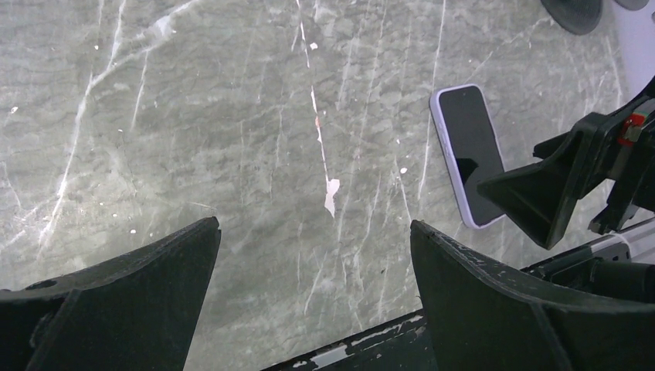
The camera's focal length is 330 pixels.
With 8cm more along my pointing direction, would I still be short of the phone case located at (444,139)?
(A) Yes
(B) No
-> A
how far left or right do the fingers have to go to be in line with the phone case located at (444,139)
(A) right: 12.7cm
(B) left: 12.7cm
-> A
